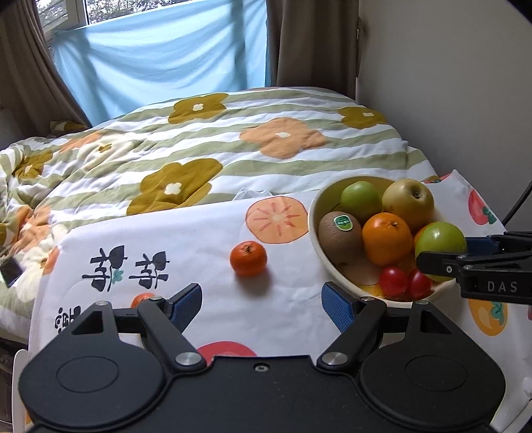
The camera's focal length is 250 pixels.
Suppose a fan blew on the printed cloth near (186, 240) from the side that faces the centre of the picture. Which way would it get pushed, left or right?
left
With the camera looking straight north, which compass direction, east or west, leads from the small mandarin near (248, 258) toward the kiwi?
east
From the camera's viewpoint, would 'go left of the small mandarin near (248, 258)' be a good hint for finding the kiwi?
no
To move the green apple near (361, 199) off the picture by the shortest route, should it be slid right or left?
right
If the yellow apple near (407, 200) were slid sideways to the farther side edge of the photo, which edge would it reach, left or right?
left
